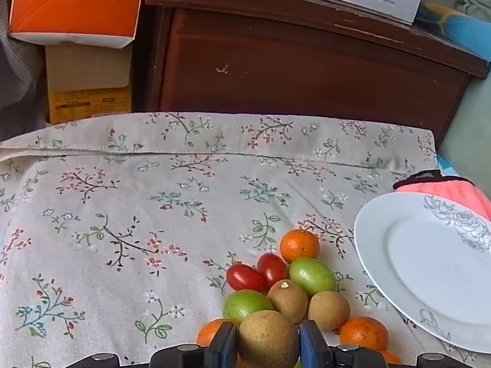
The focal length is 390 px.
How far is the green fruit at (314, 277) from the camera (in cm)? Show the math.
Physical size ~ 3.3 cm
Edges: (294, 260), (328, 290)
Apparent size = sqrt((328 - 294)**2 + (290 - 260)**2) = 45 px
Depth = focal length * physical size / apparent size = 390 * 3.3 / 45 = 28.6 cm
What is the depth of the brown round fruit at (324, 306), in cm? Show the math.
Physical size ~ 2.7 cm
Edges: (313, 296), (343, 324)
Apparent size = sqrt((343 - 313)**2 + (324 - 296)**2) = 41 px
Depth = focal length * physical size / apparent size = 390 * 2.7 / 41 = 25.7 cm
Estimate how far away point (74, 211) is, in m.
0.290
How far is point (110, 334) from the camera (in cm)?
21.8
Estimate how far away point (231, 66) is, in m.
0.410
